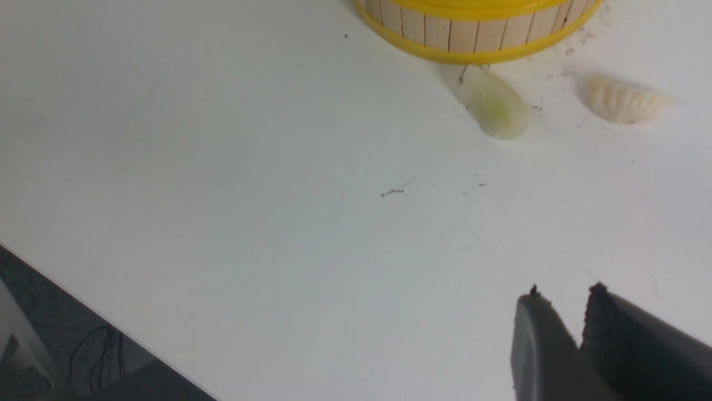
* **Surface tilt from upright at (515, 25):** 5°
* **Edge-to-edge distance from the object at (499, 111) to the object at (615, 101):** 4.4cm
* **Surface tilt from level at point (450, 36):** 88°
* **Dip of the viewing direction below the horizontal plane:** 70°
